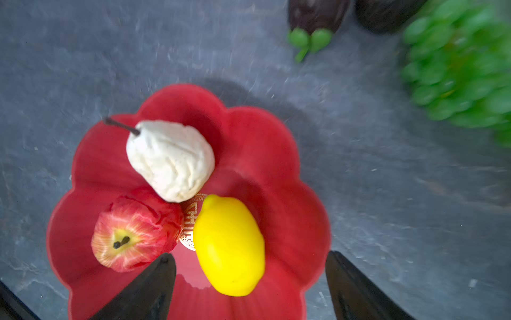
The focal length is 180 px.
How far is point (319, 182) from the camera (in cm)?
20.3
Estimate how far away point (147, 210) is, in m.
0.148
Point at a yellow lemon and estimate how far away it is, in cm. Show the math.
Position in the image: (229, 243)
Opposite edges: (199, 261), (255, 220)
Span in pixels = √((255 - 199)² + (261 - 220)²) = 69 px
Actual span ≈ 5.6 cm
Depth = focal length × actual span / span in pixels = 180 × 5.6 / 69 = 14.6 cm
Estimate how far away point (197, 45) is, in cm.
22.3
